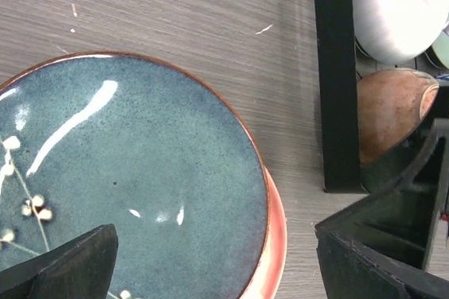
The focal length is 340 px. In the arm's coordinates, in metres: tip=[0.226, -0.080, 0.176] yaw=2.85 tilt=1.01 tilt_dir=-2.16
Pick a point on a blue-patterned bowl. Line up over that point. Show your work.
Blue-patterned bowl: at (103, 141)
Spot straight below the gripper: (151, 227)
Offset right in the picture ≈ -0.035 m
Offset up in the picture ≈ 0.061 m
Picture right, in the arm's axes = (cos(yaw), sin(yaw)) = (cos(2.85), sin(2.85)) = (-0.958, 0.287)
Picture up, in the arm's axes = (-sin(yaw), cos(yaw)) = (-0.287, -0.958)
Move = offset right × picture right + offset up × picture up = -0.035 × (-0.958, 0.287) + 0.061 × (-0.287, -0.958) = (0.016, -0.068) m
Goal = tip + move = (0.226, -0.080) + (0.016, -0.068) = (0.242, -0.148) m
Length of the move = √(0.016² + (-0.068)²) = 0.070 m
Lined up already (within 0.02 m)? 0.070 ≥ 0.02, so no
